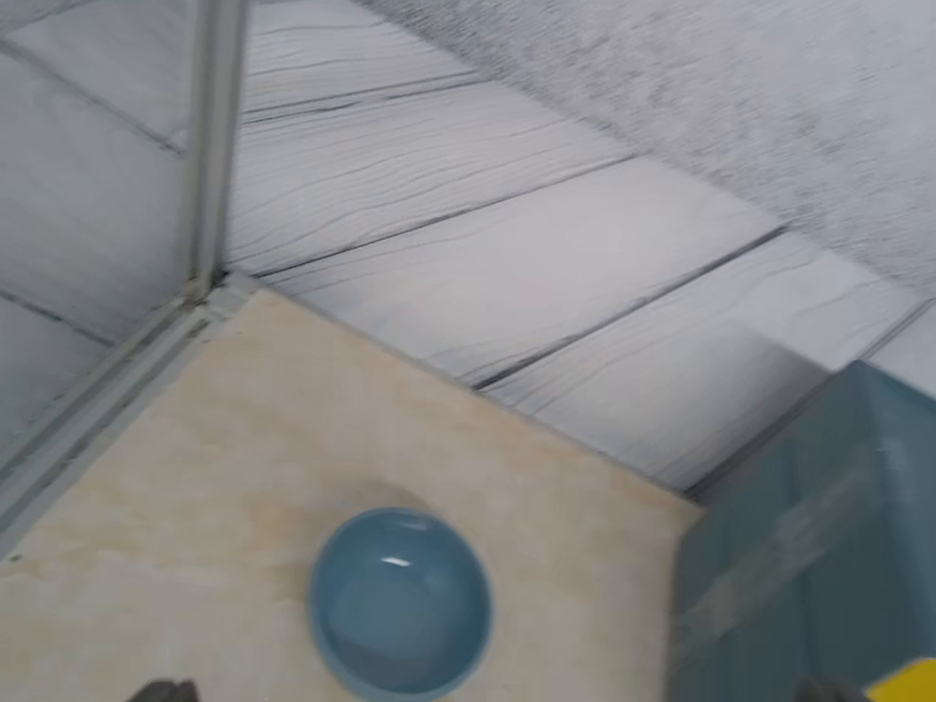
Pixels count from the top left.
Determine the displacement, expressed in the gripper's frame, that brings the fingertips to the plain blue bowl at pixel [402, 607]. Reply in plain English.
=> It's 4.1 cm left, 25.8 cm down and 22.9 cm forward in the gripper's frame.
